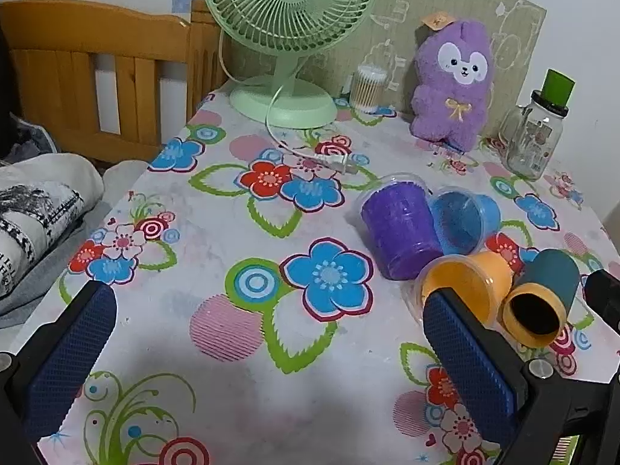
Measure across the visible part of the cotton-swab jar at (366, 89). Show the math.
Physical span ≈ 8.3 cm
Edge pixels: (361, 111), (374, 65)
Apparent span = sqrt((374 - 361)^2 + (111 - 65)^2) = 48 px
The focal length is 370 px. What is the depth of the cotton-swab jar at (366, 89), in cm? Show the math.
Distance = focal length * physical span / apparent span = 370 * 8.3 / 48 = 64.0 cm
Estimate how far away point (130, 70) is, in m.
0.683
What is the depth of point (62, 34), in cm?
65.6
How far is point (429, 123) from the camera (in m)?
0.552
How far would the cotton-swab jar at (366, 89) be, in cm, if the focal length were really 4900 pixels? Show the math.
Distance = focal length * physical span / apparent span = 4900 * 8.3 / 48 = 847.3 cm
